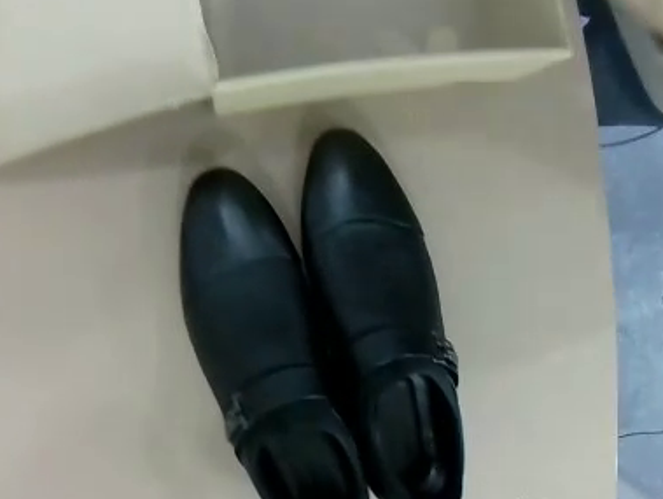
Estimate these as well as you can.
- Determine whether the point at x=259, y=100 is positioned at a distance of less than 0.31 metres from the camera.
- no
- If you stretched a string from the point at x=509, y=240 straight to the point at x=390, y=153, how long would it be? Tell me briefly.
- They're about 0.115 metres apart.
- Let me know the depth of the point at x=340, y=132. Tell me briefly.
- It's 0.426 metres away.
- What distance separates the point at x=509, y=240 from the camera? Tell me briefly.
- It's roughly 0.479 metres from the lens.
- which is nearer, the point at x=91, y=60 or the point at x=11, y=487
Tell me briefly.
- The point at x=91, y=60 sits closer.
